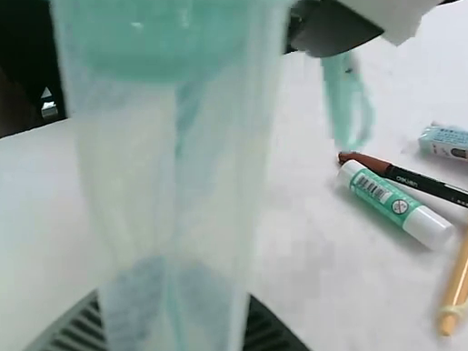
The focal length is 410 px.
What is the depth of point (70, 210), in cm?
30.7
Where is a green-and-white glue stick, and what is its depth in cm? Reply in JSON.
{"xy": [393, 203], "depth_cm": 25.2}
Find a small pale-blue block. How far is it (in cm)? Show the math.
Location: (447, 142)
Opposite edges: (447, 157), (454, 127)
Apparent size = √((454 - 447)² + (157 - 127)²) = 31 px
True size ≈ 2.2 cm
Depth = focal length × true size / apparent size = 410 × 2.2 / 31 = 29.1 cm
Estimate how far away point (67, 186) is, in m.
0.323
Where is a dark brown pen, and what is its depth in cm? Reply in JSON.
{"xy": [407, 178], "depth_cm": 26.8}
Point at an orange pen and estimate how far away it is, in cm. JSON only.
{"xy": [462, 279], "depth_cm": 21.8}
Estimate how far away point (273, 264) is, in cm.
24.5
